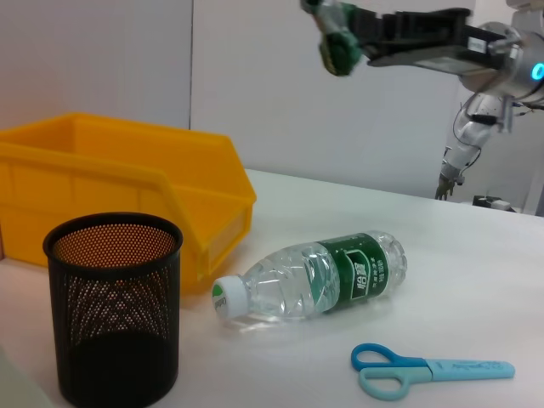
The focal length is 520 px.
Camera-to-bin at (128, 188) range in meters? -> Approximately 0.418 m
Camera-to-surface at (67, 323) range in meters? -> Approximately 0.305 m
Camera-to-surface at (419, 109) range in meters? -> Approximately 0.747 m
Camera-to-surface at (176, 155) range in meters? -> Approximately 0.538 m
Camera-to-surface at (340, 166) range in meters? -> Approximately 0.804 m
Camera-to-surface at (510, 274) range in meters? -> Approximately 0.551 m
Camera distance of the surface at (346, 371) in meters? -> Approximately 0.381 m
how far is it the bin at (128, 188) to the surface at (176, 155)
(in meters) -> Approximately 0.127 m
